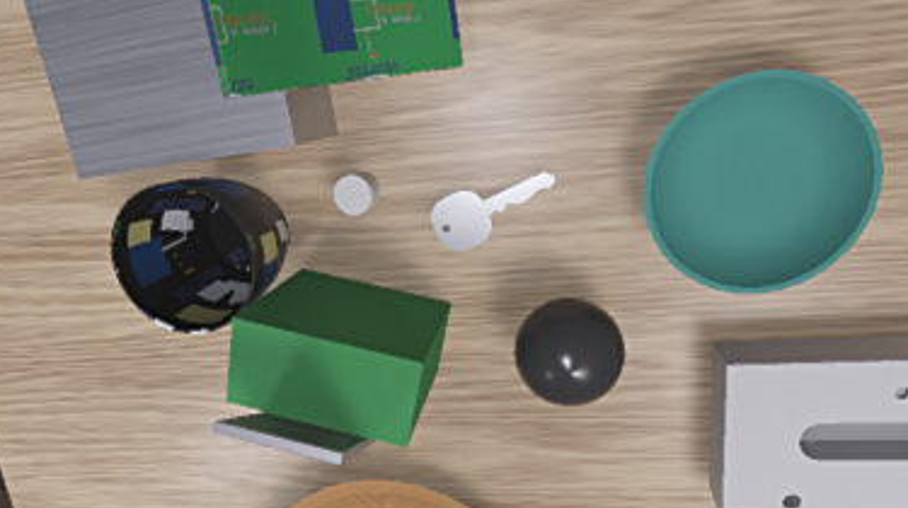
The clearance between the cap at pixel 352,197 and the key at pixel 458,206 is 2.7 cm.
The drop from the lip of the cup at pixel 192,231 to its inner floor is 6.3 cm.
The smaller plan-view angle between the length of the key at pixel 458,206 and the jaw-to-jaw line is 28 deg.
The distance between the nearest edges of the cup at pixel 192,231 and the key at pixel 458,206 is 6.8 cm.
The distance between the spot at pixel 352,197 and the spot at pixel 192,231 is 8.6 cm.
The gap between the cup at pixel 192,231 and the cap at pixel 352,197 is 2.7 cm.
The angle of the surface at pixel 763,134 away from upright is 88 deg.
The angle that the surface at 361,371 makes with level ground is 0 deg.
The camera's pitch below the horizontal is 74 deg.
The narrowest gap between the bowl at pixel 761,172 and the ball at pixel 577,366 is 3.4 cm.
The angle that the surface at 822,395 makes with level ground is 0 deg.
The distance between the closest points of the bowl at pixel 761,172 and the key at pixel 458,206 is 4.0 cm.
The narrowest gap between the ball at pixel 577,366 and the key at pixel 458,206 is 4.0 cm.
